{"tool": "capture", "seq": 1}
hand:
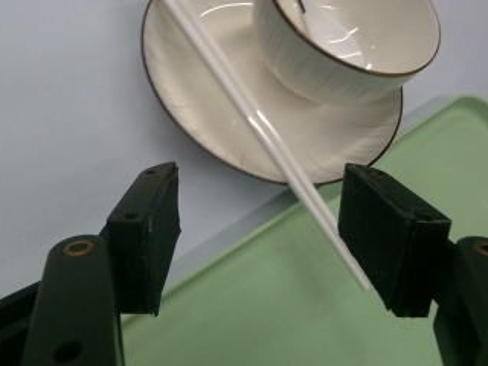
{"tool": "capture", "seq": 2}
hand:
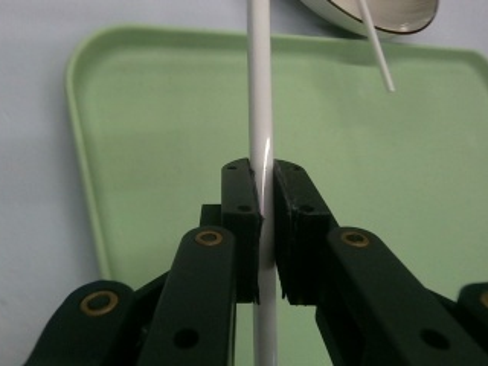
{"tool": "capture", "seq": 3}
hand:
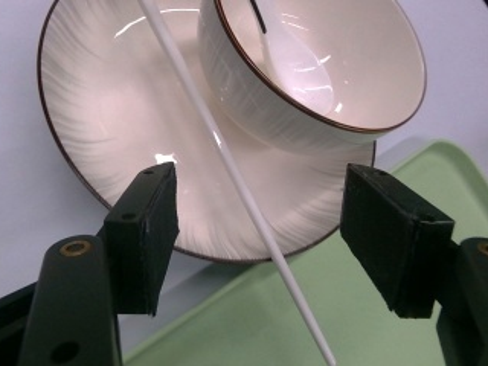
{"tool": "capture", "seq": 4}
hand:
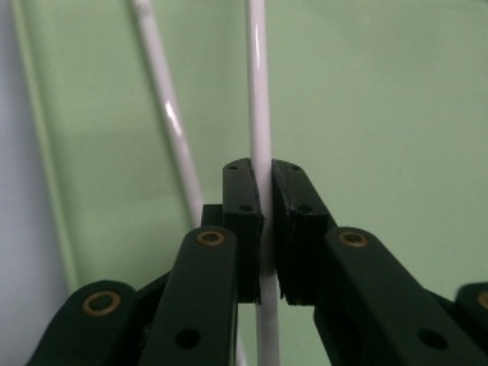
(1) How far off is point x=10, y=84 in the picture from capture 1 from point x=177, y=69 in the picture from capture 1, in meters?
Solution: about 0.101 m
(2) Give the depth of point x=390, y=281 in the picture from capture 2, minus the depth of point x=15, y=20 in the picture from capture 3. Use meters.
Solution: -0.105 m
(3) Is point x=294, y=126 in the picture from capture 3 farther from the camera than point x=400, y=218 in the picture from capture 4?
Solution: no
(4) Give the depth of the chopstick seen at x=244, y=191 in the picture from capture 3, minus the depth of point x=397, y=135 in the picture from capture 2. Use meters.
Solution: -0.070 m
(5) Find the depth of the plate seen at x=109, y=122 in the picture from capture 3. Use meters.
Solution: about 0.159 m
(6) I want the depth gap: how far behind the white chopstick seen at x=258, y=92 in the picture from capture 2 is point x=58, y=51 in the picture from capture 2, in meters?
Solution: about 0.041 m
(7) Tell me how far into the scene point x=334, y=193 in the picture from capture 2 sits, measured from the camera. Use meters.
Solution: about 0.198 m
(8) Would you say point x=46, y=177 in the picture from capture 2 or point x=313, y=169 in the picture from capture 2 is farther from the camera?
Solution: point x=313, y=169 in the picture from capture 2
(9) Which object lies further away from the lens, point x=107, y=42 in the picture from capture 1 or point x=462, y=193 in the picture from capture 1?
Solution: point x=462, y=193 in the picture from capture 1
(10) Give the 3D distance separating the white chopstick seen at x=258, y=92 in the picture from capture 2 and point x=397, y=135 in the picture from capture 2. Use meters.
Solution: about 0.175 m
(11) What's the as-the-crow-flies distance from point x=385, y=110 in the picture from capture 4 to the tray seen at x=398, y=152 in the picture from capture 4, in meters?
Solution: about 0.027 m
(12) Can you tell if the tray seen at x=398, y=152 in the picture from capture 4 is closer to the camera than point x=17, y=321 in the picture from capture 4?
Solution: no
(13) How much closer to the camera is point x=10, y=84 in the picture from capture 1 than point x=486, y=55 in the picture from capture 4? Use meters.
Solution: 0.089 m
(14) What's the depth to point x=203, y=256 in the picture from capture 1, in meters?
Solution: about 0.191 m
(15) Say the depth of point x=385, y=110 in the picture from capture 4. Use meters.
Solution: about 0.205 m
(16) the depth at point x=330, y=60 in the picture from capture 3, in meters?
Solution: about 0.191 m
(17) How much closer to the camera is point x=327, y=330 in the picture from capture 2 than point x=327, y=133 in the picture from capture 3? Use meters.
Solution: 0.058 m
